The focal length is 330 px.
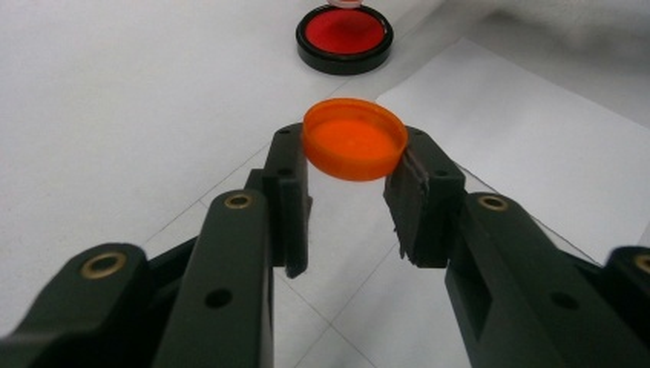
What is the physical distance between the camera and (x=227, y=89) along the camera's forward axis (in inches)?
8.70

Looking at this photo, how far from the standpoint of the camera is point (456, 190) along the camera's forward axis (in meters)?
0.084

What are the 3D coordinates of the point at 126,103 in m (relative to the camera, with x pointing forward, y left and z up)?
(0.214, 0.129, 0.052)

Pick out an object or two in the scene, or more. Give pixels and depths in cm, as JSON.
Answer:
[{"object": "round orange cap", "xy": [353, 138], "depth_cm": 10.6}]

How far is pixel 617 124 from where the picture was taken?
0.201 m

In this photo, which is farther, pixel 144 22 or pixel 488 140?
pixel 144 22

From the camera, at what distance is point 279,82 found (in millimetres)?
225

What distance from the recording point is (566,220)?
0.546 ft

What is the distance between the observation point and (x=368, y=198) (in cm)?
17.5

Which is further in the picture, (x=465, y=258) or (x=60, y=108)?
(x=60, y=108)

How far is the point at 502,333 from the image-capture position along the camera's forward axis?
59 mm

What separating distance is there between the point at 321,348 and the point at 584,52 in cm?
27.1

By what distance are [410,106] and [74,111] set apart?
0.214 m

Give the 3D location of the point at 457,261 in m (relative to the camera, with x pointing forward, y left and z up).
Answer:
(0.082, -0.033, -0.019)

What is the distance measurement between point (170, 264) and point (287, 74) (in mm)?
181

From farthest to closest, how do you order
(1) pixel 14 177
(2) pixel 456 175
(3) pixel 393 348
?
(1) pixel 14 177 > (3) pixel 393 348 > (2) pixel 456 175

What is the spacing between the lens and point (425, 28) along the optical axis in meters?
0.257
